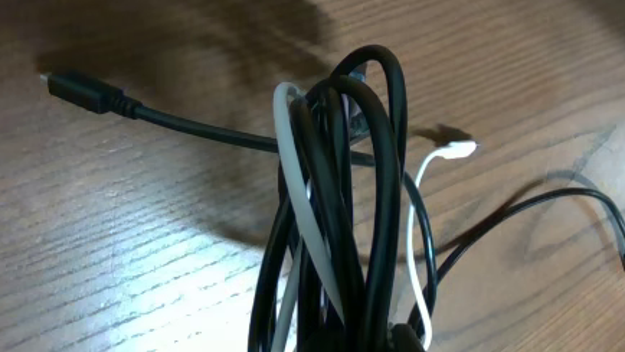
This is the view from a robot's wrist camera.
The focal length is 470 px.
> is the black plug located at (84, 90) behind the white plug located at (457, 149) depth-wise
Nope.
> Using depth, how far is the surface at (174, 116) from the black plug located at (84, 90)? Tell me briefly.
Around 0.030 m, point to point.
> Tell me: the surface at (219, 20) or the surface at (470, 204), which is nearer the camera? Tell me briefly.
The surface at (219, 20) sits closer.
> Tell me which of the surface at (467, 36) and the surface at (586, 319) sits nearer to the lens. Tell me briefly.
The surface at (467, 36) is in front.
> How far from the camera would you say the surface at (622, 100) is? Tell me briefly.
0.278 m from the camera.
